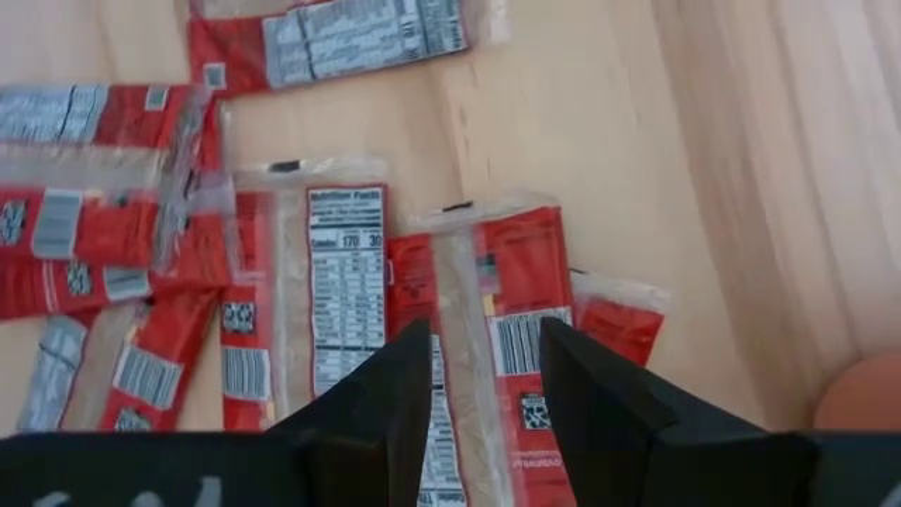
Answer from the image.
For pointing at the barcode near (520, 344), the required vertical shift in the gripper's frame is down.
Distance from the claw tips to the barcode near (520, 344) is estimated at 0.105 m.
